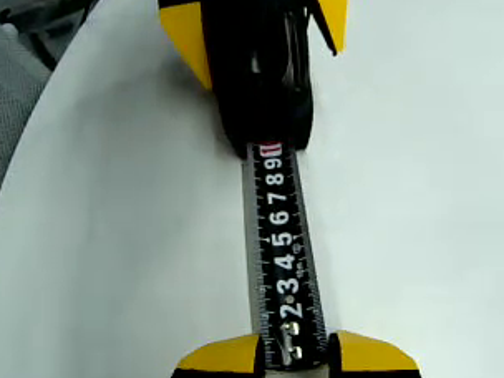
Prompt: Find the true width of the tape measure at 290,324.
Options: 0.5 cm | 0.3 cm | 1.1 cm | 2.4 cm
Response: 2.4 cm

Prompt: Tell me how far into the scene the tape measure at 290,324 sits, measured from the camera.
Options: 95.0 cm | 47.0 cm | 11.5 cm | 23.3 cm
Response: 11.5 cm

